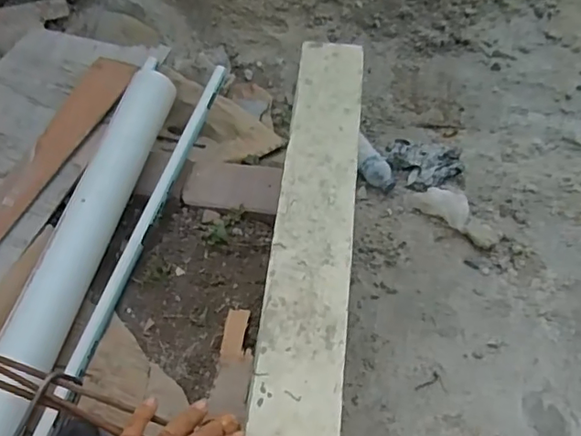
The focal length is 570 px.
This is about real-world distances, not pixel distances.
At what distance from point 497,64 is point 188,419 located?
132.0 centimetres

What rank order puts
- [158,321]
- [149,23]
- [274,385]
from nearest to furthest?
[274,385] < [158,321] < [149,23]

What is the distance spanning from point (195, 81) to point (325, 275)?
865 mm

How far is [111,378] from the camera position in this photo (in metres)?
0.829

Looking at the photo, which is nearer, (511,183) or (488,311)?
(488,311)

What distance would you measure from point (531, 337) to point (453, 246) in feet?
0.716

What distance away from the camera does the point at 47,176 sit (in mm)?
1017

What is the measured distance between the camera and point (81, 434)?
0.745m

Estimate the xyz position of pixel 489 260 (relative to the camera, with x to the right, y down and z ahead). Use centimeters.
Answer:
(39.0, 8.4, 115.1)

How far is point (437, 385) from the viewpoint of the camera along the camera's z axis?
1.021m

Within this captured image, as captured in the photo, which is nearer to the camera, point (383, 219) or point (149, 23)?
point (383, 219)

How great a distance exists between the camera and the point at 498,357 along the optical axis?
1047 mm

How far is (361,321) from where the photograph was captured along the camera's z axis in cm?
108.0

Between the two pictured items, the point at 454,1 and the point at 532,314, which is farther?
the point at 454,1

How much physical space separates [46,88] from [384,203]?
0.752m

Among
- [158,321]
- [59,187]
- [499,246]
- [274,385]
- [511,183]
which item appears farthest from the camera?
[511,183]

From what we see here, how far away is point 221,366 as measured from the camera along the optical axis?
2.735 ft

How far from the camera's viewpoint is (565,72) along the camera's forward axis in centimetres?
150.3

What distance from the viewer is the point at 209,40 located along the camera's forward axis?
151.7 centimetres

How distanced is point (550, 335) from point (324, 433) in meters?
0.671

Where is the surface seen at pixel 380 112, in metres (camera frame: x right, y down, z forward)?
(0.224, -0.265, 1.449)

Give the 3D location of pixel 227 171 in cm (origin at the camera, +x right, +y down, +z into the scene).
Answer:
(-11.9, -8.7, 106.9)

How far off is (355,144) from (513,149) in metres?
0.782
